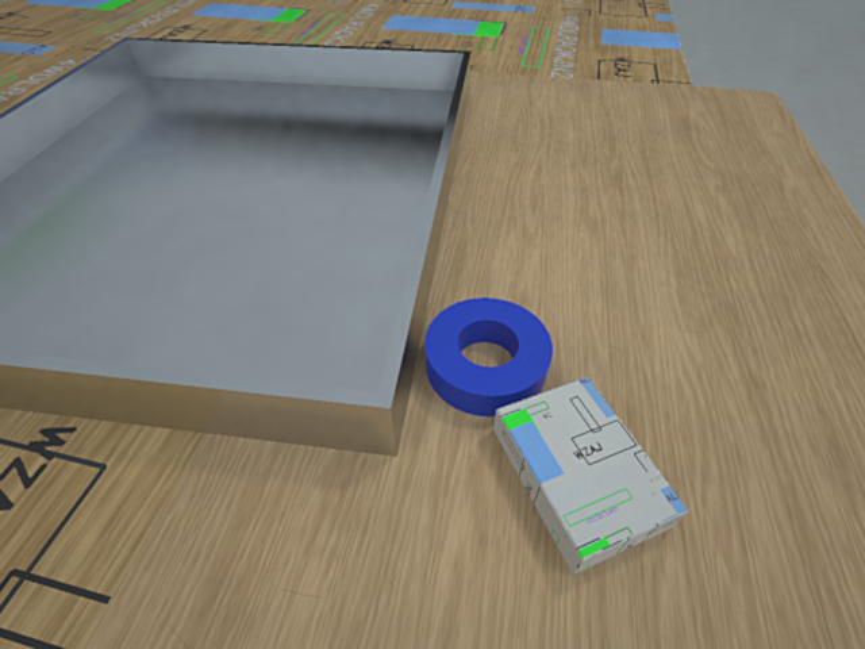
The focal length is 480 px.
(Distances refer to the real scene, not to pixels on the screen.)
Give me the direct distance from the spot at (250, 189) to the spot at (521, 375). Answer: 0.263 m
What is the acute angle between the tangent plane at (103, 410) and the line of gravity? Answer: 0°
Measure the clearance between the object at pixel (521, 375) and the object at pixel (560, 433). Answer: 0.005 m
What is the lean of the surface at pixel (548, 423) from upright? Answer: 90°
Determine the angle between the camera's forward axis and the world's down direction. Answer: 42°
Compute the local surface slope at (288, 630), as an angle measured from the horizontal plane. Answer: 0°
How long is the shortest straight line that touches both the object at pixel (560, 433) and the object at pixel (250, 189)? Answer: 0.045 m
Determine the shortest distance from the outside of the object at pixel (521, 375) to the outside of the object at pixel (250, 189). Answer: 0.005 m
